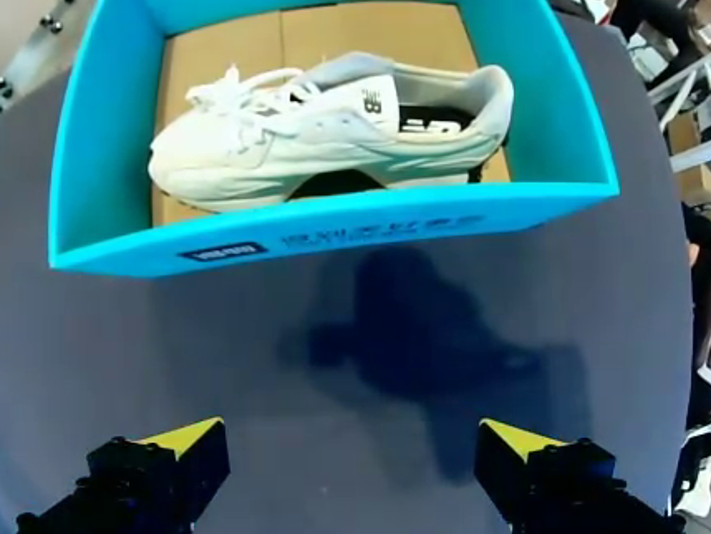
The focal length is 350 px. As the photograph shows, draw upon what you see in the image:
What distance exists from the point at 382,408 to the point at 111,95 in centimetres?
37.5

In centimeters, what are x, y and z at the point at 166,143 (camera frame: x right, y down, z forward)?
(-15.2, -10.4, 24.2)

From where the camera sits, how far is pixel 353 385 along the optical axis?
297mm

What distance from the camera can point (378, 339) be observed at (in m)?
0.301

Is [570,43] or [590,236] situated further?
[570,43]

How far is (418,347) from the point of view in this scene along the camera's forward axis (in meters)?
0.302

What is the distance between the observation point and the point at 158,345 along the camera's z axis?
292mm

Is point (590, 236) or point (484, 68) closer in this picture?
point (484, 68)

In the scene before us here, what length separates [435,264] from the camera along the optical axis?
308 millimetres

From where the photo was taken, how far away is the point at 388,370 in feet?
0.982

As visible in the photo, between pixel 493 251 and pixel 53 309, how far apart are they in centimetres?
48.1

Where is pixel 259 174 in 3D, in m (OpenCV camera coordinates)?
(-0.067, -0.066, 0.235)

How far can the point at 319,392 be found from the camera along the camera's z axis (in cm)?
29.5

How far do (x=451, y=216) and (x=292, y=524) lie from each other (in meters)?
0.328

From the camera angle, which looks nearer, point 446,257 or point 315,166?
point 315,166

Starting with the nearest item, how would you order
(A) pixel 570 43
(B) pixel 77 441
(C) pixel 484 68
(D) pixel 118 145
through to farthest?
(C) pixel 484 68 < (D) pixel 118 145 < (B) pixel 77 441 < (A) pixel 570 43

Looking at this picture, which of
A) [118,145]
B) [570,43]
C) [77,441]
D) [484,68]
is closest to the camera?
[484,68]

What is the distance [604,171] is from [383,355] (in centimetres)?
23.2

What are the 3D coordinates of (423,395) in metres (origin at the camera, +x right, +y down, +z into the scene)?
(0.062, 0.116, 0.299)

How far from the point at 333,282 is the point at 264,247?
0.271 feet

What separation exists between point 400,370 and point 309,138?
0.207 m

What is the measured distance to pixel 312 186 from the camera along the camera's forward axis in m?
0.301

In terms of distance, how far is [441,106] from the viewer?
26.8 cm
